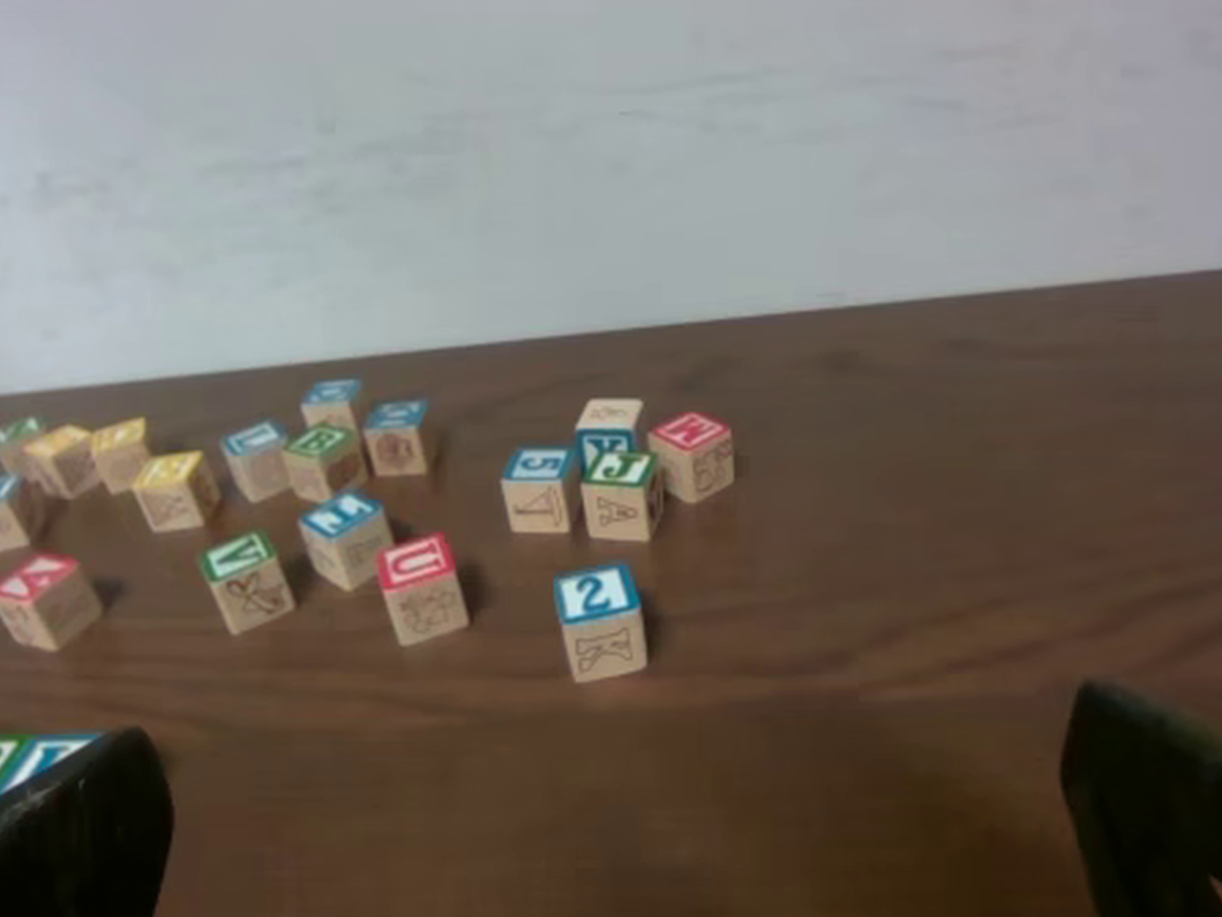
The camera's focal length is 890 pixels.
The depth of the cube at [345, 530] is 39.3 cm.
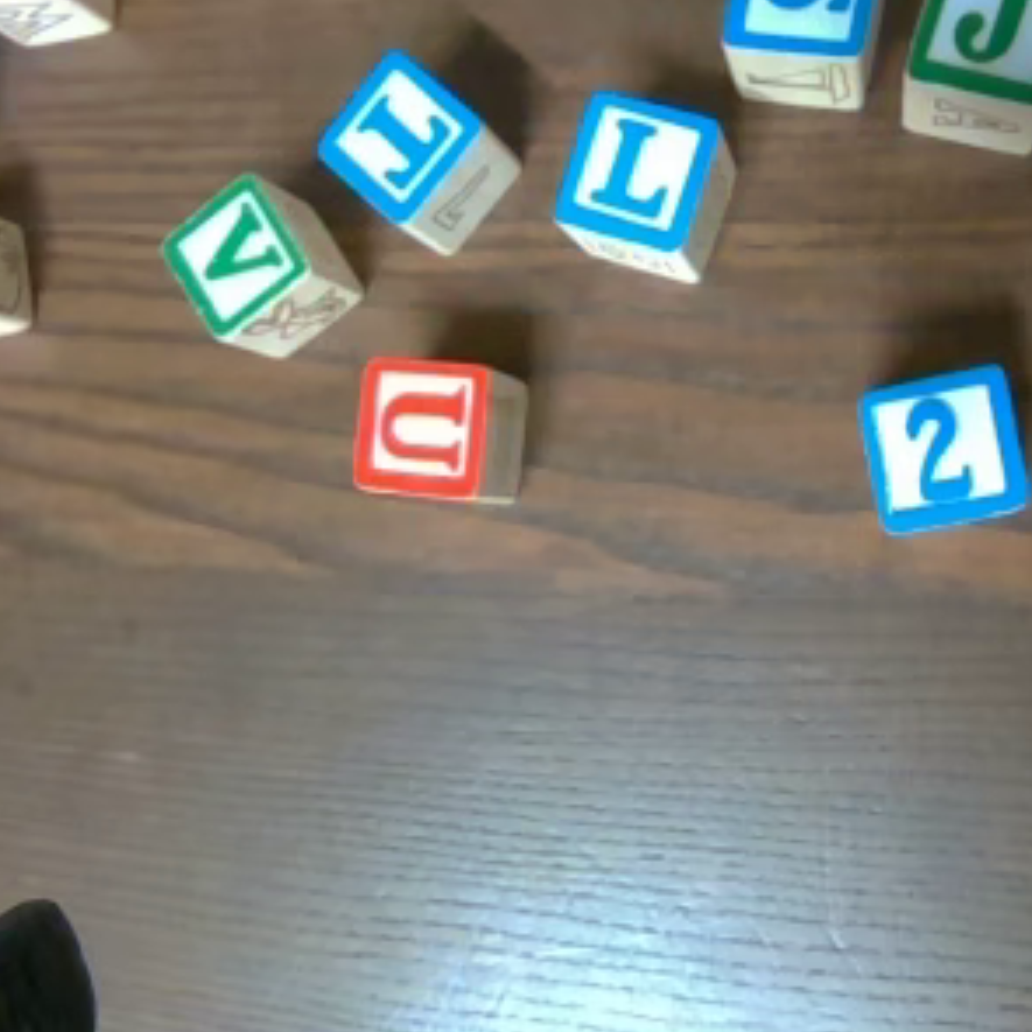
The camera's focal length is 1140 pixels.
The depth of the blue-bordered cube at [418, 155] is 25.5 cm.
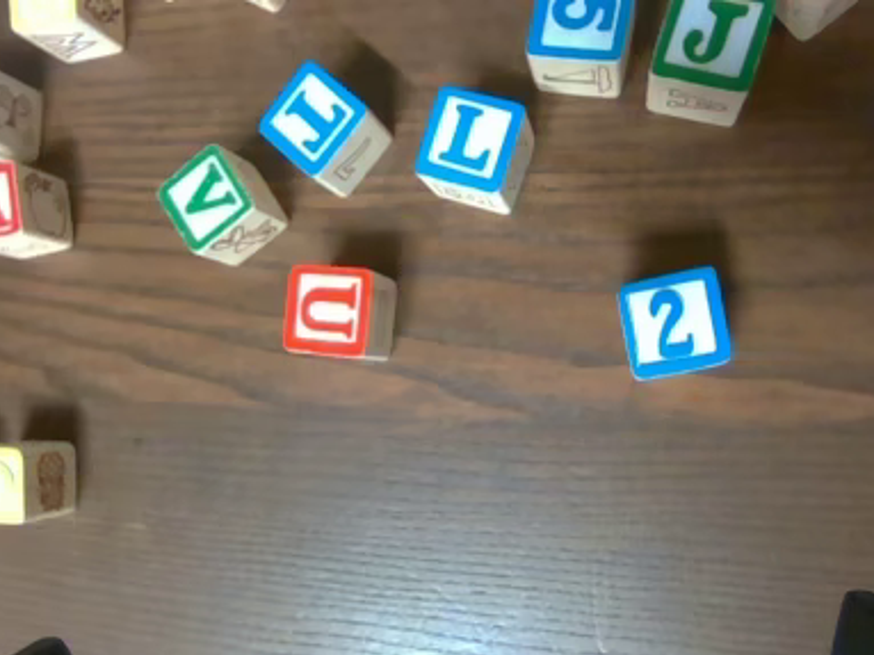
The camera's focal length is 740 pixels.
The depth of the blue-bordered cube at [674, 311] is 22.5 cm.
